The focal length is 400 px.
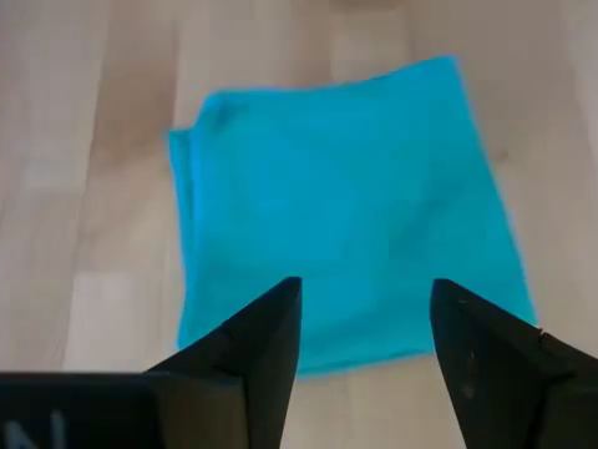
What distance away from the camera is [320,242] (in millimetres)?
202

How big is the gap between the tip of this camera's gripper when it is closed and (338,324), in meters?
0.09

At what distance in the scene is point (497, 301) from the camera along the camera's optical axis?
183mm

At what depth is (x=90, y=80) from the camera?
255mm

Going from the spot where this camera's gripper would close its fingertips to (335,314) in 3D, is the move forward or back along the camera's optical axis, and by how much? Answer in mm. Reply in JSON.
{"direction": "forward", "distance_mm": 82}

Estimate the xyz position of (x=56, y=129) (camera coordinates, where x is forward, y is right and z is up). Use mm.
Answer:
(248, -142, 56)

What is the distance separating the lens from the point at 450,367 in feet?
0.29

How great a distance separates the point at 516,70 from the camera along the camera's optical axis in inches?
8.88

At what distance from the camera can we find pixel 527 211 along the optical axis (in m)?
0.20

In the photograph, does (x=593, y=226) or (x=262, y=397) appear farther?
(x=593, y=226)

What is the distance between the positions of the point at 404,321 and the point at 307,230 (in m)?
0.07

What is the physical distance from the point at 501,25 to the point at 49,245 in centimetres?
28.9

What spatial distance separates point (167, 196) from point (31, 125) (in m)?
0.10

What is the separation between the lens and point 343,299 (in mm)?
192

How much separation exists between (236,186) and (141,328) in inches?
3.38

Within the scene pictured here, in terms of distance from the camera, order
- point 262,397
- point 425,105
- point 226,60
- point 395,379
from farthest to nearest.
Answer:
point 226,60
point 425,105
point 395,379
point 262,397

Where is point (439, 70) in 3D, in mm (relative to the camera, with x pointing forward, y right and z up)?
(226, 81, 88)

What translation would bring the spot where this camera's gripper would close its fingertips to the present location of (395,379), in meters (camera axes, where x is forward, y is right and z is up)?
(0.078, 0.026, -0.053)

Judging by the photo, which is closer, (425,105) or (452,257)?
(452,257)

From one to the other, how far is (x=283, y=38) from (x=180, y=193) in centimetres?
11.5

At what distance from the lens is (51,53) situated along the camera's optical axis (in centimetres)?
26.5

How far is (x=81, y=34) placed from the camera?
0.876 feet

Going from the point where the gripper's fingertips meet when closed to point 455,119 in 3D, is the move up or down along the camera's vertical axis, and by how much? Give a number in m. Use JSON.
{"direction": "up", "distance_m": 0.078}

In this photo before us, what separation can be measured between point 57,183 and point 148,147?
0.178ft

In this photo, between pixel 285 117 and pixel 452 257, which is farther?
pixel 285 117

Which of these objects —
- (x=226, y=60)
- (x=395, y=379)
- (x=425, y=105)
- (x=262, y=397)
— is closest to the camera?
(x=262, y=397)

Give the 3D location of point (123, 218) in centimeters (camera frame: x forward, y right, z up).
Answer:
(22.7, -9.4, 0.3)
